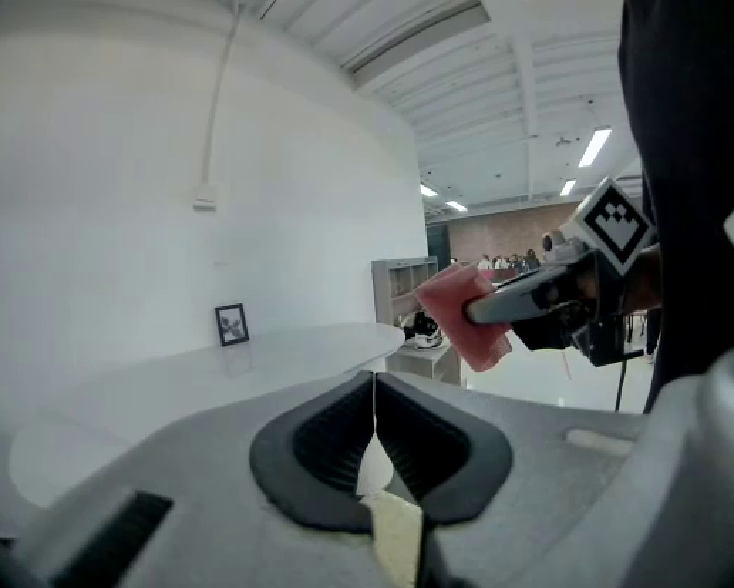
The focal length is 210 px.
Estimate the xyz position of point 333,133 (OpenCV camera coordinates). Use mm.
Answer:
(-226, -1047, 1166)

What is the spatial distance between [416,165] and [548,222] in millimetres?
4269

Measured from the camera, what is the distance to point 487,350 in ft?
0.668

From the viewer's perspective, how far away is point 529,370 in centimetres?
198.8

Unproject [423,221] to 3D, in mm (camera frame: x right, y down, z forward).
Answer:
(611, -782, 2186)

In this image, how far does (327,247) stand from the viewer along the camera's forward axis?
119.0 centimetres

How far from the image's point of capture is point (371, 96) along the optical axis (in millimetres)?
1456

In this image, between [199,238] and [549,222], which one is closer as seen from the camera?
[199,238]

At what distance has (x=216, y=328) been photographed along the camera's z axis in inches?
29.95

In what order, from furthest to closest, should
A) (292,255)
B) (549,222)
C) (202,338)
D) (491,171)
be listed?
(549,222) > (491,171) > (292,255) > (202,338)

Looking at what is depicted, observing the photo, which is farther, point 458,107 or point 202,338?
point 458,107

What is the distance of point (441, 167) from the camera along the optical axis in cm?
319.4

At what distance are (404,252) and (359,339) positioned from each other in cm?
122.2

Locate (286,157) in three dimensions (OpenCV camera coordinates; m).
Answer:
(-0.424, -0.700, 0.941)

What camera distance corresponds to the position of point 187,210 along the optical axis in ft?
2.088

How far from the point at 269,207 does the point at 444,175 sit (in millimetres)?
3759

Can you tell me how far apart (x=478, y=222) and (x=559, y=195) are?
2.118 metres

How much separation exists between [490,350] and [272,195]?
1052 mm

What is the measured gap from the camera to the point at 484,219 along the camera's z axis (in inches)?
188.46

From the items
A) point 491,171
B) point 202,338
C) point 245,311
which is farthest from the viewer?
point 491,171

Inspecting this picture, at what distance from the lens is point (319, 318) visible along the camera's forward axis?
1156mm

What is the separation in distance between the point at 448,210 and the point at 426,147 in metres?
2.749

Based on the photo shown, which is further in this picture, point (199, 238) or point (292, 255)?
point (292, 255)
